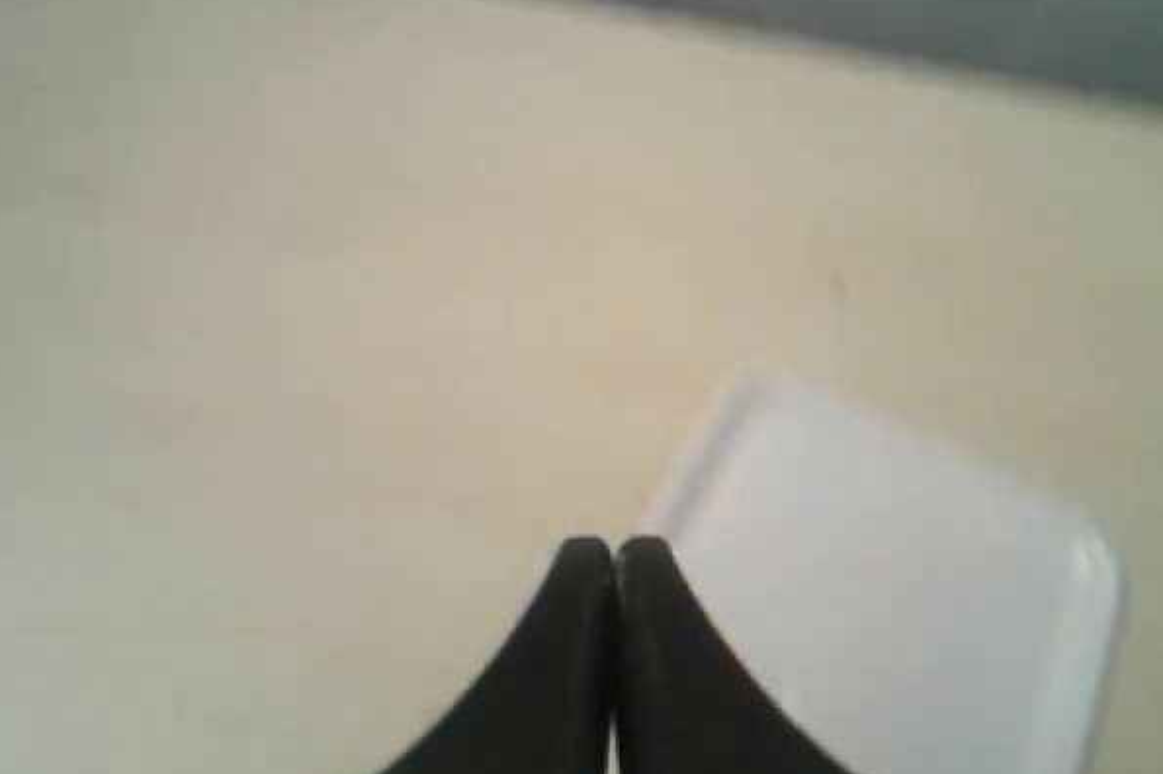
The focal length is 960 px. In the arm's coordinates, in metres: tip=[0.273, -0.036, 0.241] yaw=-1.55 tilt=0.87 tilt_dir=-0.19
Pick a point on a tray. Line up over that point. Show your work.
Tray: pixel (904, 591)
Going straight down, the gripper lands at: (432, 765)
Error right in the picture ≈ 0.193 m
Error up in the picture ≈ 0.073 m
Picture right, in the arm's axes = (cos(yaw), sin(yaw)) = (cos(-1.55), sin(-1.55)) = (0.021, -1.000)
Picture up, in the arm's axes = (-sin(yaw), cos(yaw)) = (1.000, 0.021)
Move = error right * picture right + error up * picture up = 0.193 * (0.021, -1.000) + 0.073 * (1.000, 0.021) = (0.077, -0.191) m
Goal = tip + move = (0.273, -0.036) + (0.077, -0.191) = (0.350, -0.227) m
Distance to move = sqrt(0.077^2 + (-0.191)^2) = 0.206 m
Lined up already (within 0.02 m)? 0.206 >= 0.02, so no
